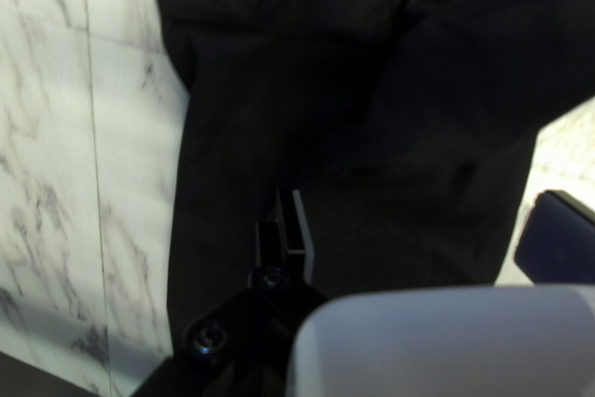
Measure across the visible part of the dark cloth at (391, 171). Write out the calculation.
True size ≈ 19.5 cm
Endpoints: (178, 171), (527, 171)
Apparent size = 527 - 178 = 349 px
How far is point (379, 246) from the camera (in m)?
0.25
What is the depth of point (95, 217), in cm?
33.7
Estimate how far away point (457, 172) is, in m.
0.21
